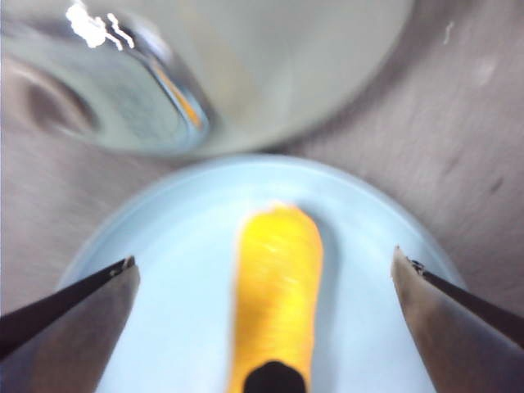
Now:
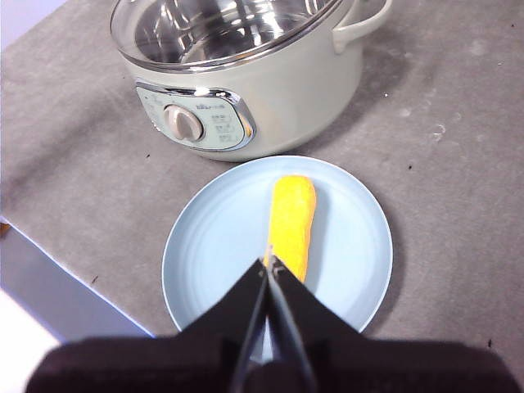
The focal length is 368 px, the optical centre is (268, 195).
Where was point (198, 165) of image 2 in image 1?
[115, 155]
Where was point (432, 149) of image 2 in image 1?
out of view
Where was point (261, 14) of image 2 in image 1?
out of view
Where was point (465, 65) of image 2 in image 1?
out of view
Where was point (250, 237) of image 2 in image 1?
[206, 313]
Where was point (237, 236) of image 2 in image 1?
[182, 310]
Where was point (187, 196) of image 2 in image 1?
[95, 216]
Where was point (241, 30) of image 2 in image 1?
out of view
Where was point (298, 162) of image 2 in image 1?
[295, 168]
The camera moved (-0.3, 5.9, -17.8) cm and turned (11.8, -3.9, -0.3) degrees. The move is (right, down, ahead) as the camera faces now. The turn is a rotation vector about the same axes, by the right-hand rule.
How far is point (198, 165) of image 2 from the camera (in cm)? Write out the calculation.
Match in image 1: (115, 155)
Lens distortion: small
Corrected for the turn = (115, 155) rotated by (-11.8, 3.9, 0.3) degrees = (144, 230)
Parallax in y = 230 - 165 = 65 px
Pixels from centre = 230 - 195 = 35 px
Depth = (focal length × move down - pixels from centre × move ahead) / parallax = (368 × 5.9 - 35 × (-17.8)) / 65 = (2171.2 - (-623)) / 65 = 2794.2 / 65 = 43.0 cm
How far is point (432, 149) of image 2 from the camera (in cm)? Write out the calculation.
Match in image 1: out of view, so can't triangulate
Depth ≈ 36.7 cm
